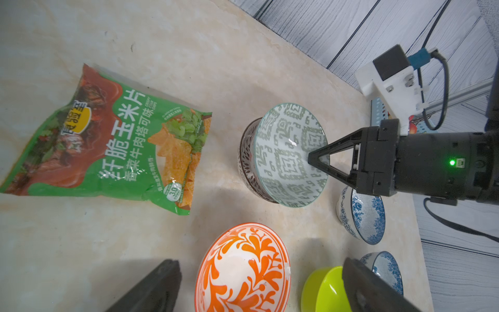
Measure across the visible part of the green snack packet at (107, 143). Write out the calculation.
Physical span ~ 10.7 cm
Endpoints: (95, 195), (122, 83)
Span in the image = sqrt((122 - 95)**2 + (195 - 83)**2) = 115 px
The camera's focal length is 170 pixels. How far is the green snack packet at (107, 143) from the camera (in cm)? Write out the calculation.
Depth = focal length * physical span / span in the image = 170 * 10.7 / 115 = 15.8 cm
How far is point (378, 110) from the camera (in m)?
0.52
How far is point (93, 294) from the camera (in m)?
0.16
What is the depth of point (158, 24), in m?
0.25
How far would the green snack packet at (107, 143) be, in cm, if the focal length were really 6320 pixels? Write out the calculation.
Depth = focal length * physical span / span in the image = 6320 * 10.7 / 115 = 588.0 cm
